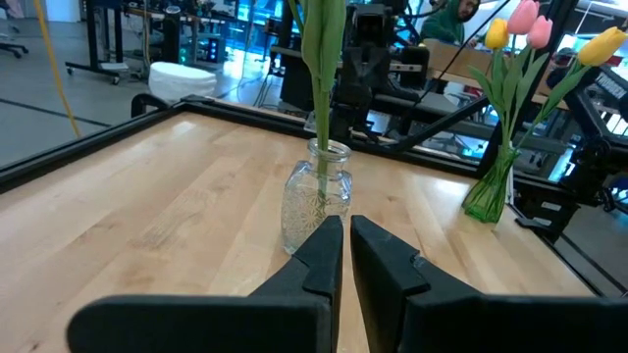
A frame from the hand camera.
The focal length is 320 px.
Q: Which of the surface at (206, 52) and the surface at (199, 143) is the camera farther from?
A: It would be the surface at (206, 52).
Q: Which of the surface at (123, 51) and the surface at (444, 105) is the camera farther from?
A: It would be the surface at (123, 51).
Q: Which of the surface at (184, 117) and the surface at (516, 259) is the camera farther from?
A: It would be the surface at (184, 117).
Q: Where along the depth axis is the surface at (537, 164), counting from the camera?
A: Somewhere near 2.73 meters.
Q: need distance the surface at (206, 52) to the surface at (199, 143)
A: Approximately 4.47 meters.
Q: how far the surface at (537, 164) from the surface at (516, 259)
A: That's roughly 2.79 meters.
